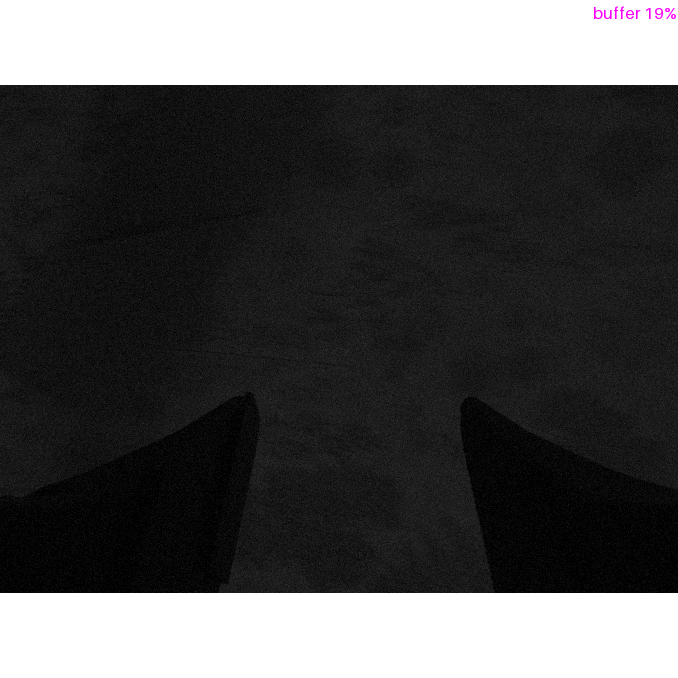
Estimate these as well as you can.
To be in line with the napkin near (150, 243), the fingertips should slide 13.9 centimetres to the left.
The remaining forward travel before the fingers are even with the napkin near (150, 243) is 16.2 centimetres.
